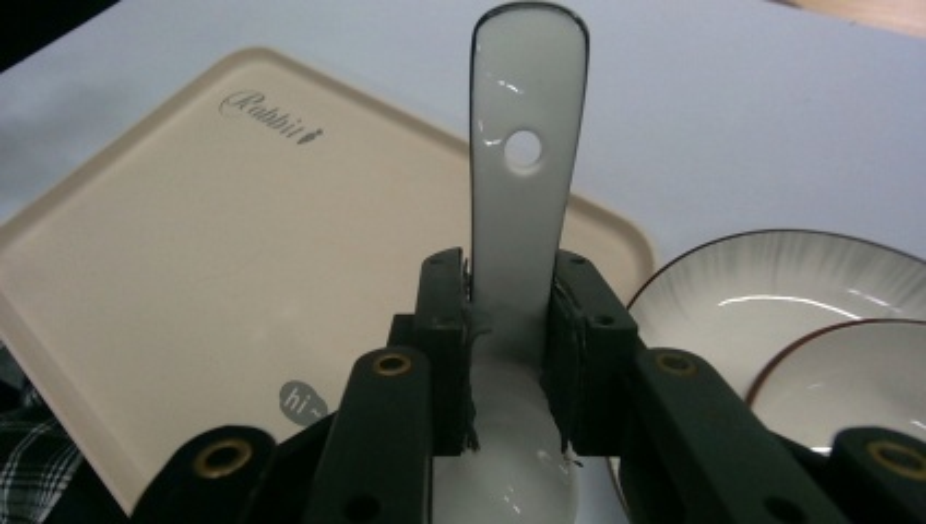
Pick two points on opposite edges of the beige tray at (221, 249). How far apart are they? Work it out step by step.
Physical size: about 27.2 cm
Edge pixels: (53, 405), (422, 123)
Apparent size = sqrt((422 - 53)^2 + (405 - 123)^2) = 464 px
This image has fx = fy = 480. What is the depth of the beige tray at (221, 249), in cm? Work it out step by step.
Depth = focal length * physical size / apparent size = 480 * 27.2 / 464 = 28.1 cm
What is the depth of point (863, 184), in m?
0.264
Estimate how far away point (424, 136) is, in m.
0.321
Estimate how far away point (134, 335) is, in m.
0.281
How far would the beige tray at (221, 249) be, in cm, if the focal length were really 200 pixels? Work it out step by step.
Depth = focal length * physical size / apparent size = 200 * 27.2 / 464 = 11.7 cm
